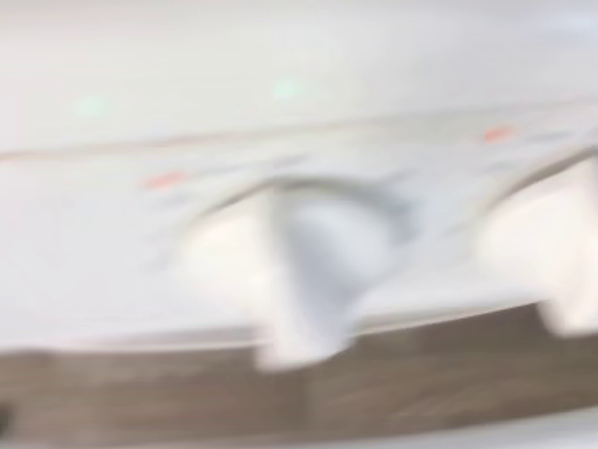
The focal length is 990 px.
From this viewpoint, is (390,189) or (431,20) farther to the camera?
(390,189)

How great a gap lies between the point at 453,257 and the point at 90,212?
0.092 meters

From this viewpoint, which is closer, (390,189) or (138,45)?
(138,45)

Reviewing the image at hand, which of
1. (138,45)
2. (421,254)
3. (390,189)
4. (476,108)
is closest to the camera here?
(138,45)

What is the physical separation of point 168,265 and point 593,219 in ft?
0.321

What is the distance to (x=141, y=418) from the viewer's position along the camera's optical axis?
1.110m

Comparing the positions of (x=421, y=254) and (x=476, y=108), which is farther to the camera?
(x=421, y=254)

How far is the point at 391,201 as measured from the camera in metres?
0.226

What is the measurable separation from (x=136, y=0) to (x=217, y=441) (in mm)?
980

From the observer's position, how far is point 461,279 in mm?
260

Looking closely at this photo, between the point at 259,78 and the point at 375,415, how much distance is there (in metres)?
0.976

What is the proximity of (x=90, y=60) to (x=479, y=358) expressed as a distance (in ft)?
3.312

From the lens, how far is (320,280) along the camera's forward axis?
0.221m

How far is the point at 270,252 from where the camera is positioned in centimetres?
20.6

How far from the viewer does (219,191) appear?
8.43 inches

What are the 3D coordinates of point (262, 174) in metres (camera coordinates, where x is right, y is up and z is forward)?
(-0.008, 0.011, 0.211)

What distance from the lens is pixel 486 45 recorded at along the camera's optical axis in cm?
18.6

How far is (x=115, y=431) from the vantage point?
110.7 cm

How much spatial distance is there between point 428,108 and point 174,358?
951 mm

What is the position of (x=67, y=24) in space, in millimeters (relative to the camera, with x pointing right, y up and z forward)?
(-41, 36, 176)

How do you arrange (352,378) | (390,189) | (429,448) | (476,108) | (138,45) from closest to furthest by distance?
(138,45) < (476,108) < (390,189) < (429,448) < (352,378)

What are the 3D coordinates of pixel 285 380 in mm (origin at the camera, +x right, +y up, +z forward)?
(-15, -175, 1124)

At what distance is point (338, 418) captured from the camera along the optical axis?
1.124 m
